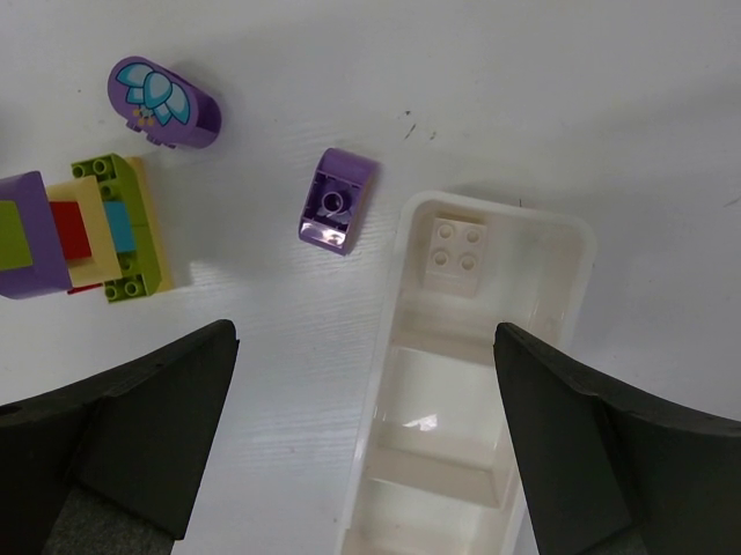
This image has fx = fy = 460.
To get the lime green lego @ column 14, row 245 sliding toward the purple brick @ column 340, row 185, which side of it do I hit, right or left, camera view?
left
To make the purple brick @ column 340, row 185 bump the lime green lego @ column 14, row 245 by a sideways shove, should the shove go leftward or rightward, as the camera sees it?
leftward
